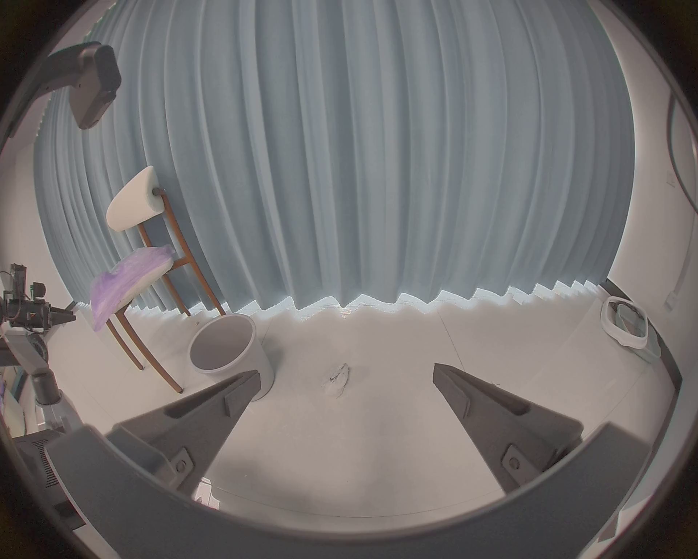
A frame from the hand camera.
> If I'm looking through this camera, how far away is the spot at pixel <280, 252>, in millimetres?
768 millimetres, roughly.
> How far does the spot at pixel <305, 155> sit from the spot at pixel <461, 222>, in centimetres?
Straight line: 64.3 centimetres.
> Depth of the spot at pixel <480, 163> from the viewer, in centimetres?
51.6 centimetres.
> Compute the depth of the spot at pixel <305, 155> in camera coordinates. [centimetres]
Depth: 59.5 centimetres.
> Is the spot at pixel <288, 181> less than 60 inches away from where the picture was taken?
yes
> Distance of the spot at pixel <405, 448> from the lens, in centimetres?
Maybe 37.8 centimetres.
